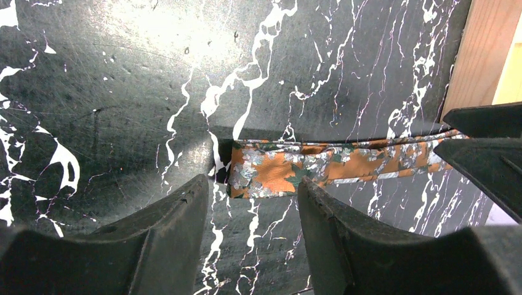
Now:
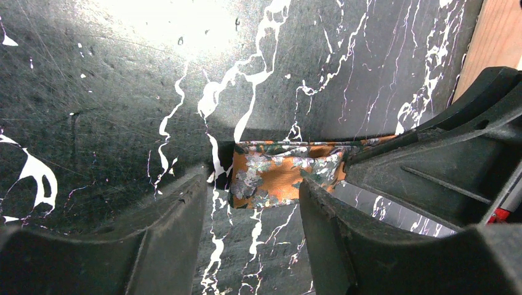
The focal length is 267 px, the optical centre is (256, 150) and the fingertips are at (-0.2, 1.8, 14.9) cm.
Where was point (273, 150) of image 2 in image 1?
[267, 148]
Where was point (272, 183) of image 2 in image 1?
[265, 175]
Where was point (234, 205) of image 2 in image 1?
[231, 195]
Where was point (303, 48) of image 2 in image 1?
[295, 58]
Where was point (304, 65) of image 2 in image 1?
[296, 72]
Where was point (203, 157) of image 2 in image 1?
[205, 152]
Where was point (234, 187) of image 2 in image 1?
[231, 179]
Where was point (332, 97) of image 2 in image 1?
[323, 102]
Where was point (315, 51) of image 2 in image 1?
[306, 61]
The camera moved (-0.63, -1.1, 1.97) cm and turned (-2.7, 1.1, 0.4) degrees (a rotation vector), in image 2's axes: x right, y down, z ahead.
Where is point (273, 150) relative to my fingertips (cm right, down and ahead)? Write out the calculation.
In image 1: (267, 148)
Lens distortion: small
With the camera's turn undone = (267, 148) rotated by (2.7, -1.1, -0.4) degrees = (262, 135)
Shift in y = 135 - 150 = -15 px
Pixels from centre = 135 - 150 = -15 px
Depth = (focal length * move down - pixels from centre * move ahead) / shift = (267 * (-1.1) - (-15) * 1.97) / (-15) = (-293.7 - (-29.55)) / (-15) = -264.15 / (-15) = 17.6 cm
Right of the camera = (x - centre x) * depth / focal length = (273 - 256) * 17.6 / 267 = 1.1 cm
Down from the camera = (y - centre y) * depth / focal length = (150 - 150) * 17.6 / 267 = 0.0 cm
Offset = (right, down, depth) - fingertips = (1.1, 0.0, 17.6) - (-0.2, 1.8, 14.9) = (1.3, -1.8, 2.7) cm
Between the fingers? no
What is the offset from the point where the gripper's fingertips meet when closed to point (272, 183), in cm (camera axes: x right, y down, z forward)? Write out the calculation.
In image 1: (265, 175)
Lens distortion: small
With the camera's turn undone = (265, 175) rotated by (2.7, -1.1, -0.4) degrees = (260, 162)
Shift in y = 162 - 183 = -21 px
Pixels from centre = 162 - 150 = 12 px
Depth = (focal length * move down - pixels from centre * move ahead) / shift = (267 * (-1.1) - 12 * 1.97) / (-21) = (-293.7 - 23.64) / (-21) = -317.34 / (-21) = 15.1 cm
Right of the camera = (x - centre x) * depth / focal length = (272 - 256) * 15.1 / 267 = 0.9 cm
Down from the camera = (y - centre y) * depth / focal length = (183 - 150) * 15.1 / 267 = 1.9 cm
Offset = (right, down, depth) - fingertips = (0.9, 1.9, 15.1) - (-0.2, 1.8, 14.9) = (1.1, 0.1, 0.2) cm
Between the fingers? yes
